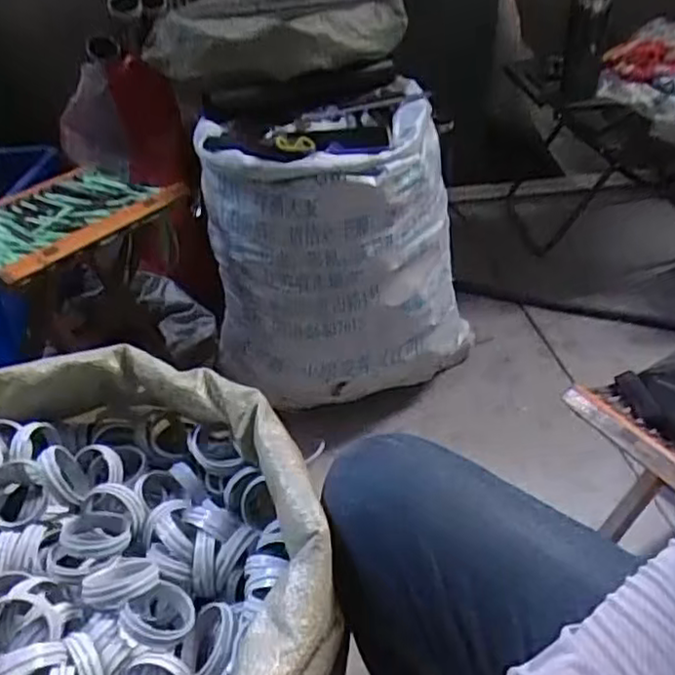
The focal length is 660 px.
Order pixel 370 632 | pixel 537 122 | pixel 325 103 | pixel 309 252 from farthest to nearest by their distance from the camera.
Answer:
pixel 537 122
pixel 325 103
pixel 309 252
pixel 370 632

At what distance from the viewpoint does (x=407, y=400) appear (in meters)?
1.233

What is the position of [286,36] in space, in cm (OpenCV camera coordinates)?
(-8.1, -47.7, 105.3)

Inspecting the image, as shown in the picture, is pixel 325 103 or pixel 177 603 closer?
pixel 177 603

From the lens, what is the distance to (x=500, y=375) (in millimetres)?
1273

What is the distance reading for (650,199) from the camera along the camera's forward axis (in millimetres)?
1702

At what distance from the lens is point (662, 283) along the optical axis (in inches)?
55.03

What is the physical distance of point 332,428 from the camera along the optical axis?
47.17 inches

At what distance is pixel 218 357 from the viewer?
45.98 inches

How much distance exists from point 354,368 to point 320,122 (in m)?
0.398

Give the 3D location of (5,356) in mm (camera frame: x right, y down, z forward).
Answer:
(-576, 33, 1151)

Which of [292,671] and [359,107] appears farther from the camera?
[359,107]

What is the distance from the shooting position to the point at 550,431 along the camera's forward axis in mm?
1145

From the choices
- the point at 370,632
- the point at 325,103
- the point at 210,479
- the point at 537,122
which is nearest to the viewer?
the point at 370,632

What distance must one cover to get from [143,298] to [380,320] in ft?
1.651

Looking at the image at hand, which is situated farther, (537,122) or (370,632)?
(537,122)

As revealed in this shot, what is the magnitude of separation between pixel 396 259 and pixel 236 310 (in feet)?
0.949

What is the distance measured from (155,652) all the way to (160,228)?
0.661m

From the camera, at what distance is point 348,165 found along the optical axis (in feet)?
3.013

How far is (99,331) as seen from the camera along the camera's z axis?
1.270m

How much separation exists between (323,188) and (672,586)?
0.689 m

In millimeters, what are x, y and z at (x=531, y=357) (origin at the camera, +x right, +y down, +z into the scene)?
(378, 39, 1298)

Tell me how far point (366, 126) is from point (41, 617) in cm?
80.5
